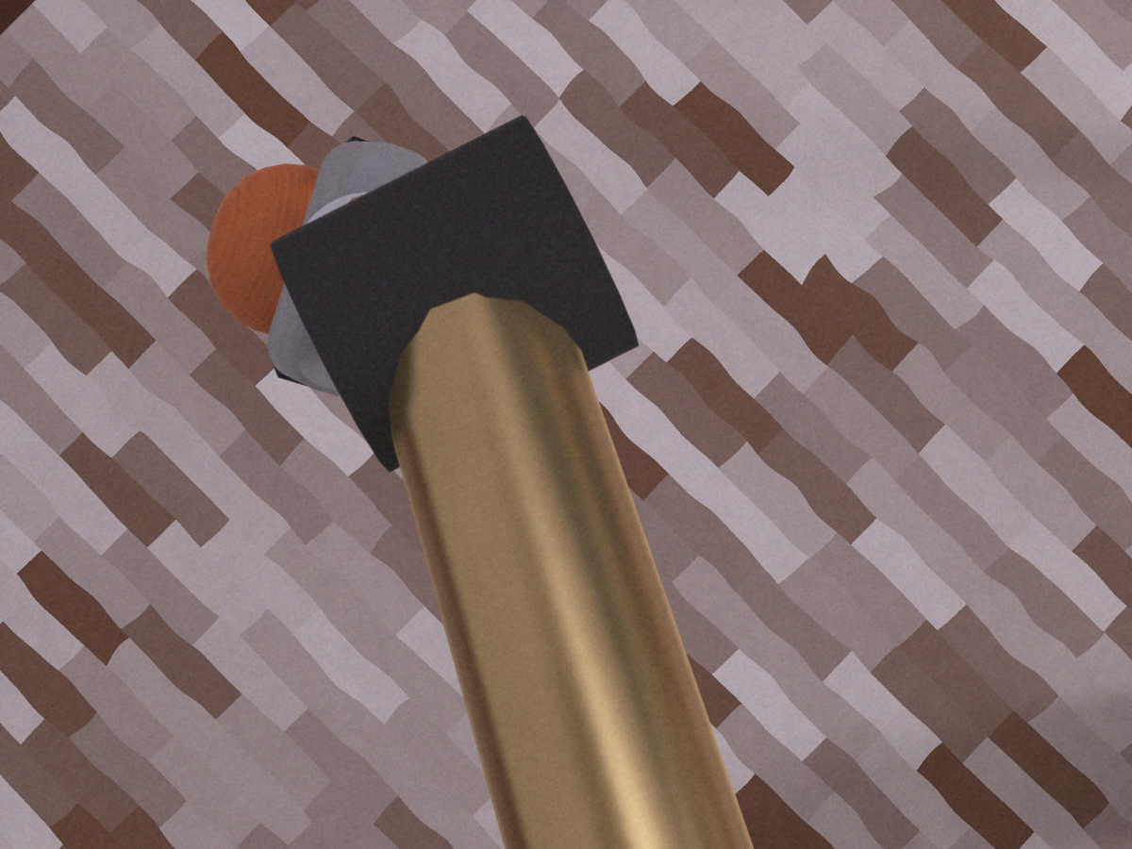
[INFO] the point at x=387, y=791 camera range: 106.5 cm
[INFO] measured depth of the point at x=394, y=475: 107.0 cm
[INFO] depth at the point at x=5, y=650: 106.7 cm
